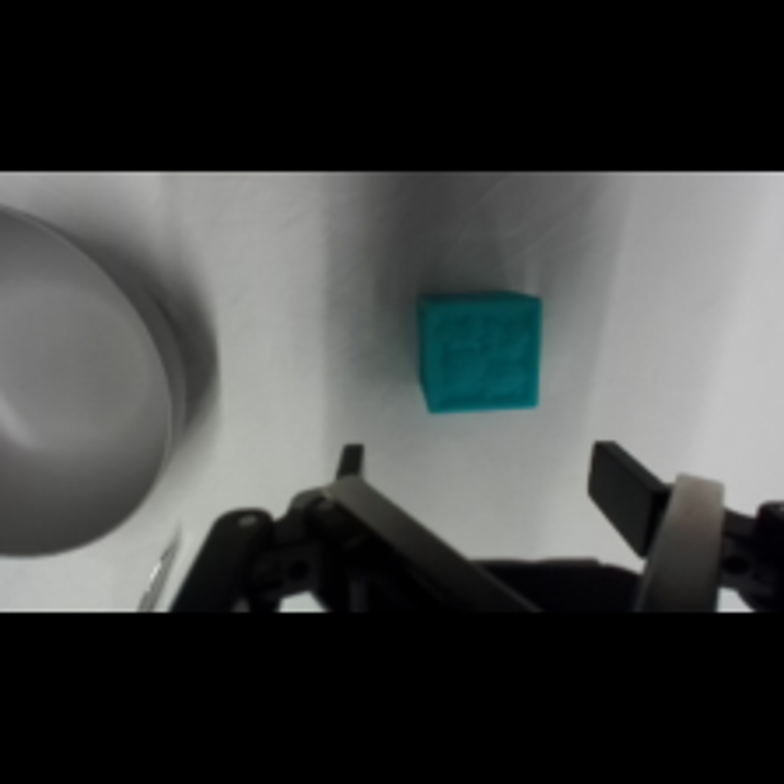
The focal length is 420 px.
Were the grey bowl at 71,386 exchanged with an item placed at the very middle of the picture, in which direction, right or left, would the grey bowl at 71,386 be carried? right
Suppose the image is cut in two down the middle and only the left piece is saved. Is the part of the grey bowl at 71,386 in the saved piece? yes
